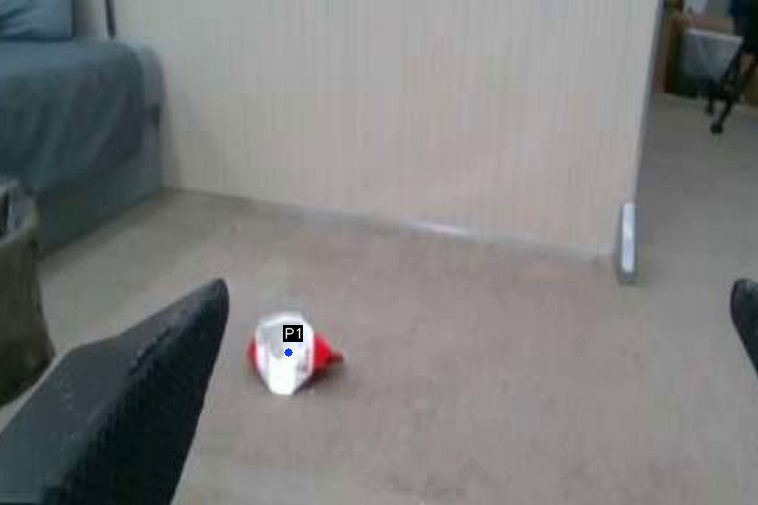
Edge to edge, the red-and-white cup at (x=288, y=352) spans 0.102 m.
